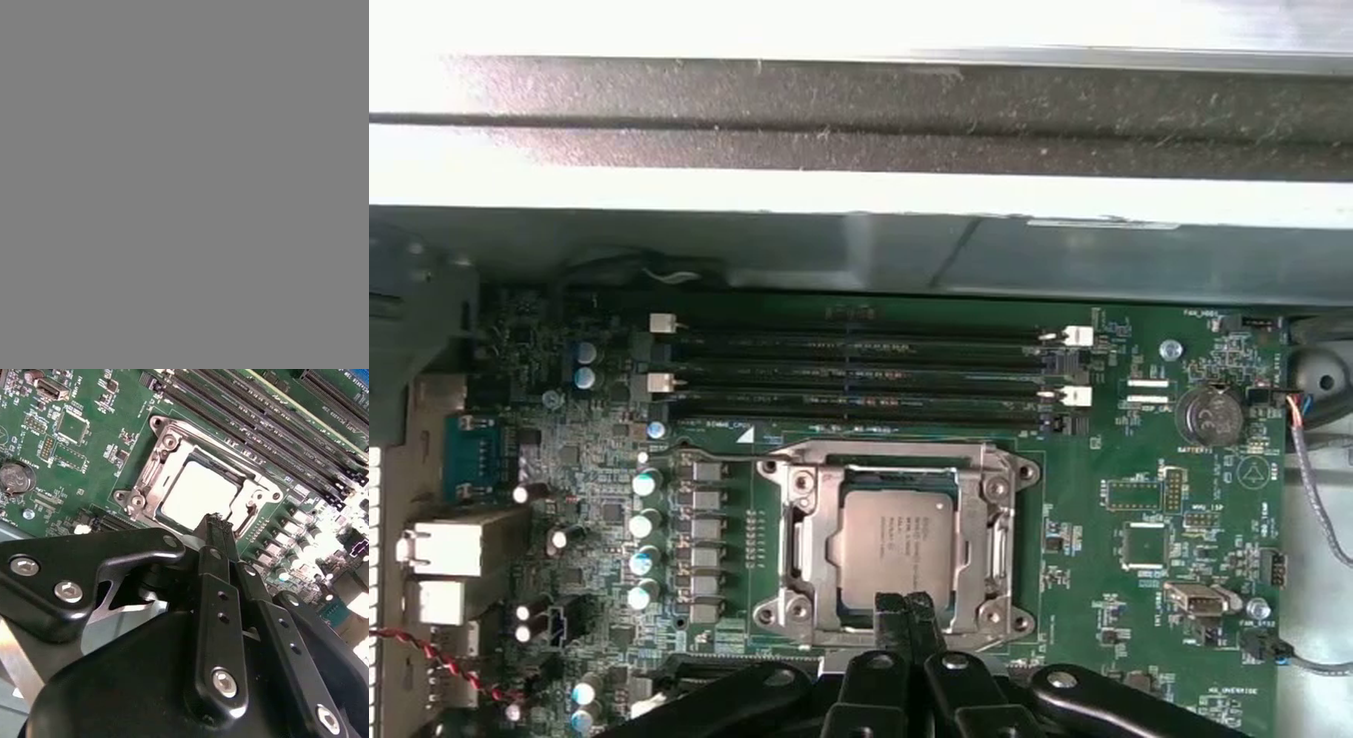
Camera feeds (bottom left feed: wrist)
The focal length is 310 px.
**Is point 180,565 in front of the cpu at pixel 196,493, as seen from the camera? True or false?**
True.

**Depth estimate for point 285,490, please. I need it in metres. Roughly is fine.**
Roughly 0.21 metres.

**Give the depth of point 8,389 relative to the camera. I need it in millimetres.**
Roughly 183 millimetres.

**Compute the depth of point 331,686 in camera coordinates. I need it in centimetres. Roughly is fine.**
Roughly 9 centimetres.

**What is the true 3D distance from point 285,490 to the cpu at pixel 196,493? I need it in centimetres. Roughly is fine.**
Roughly 6 centimetres.

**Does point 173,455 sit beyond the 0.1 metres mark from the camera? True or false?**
True.

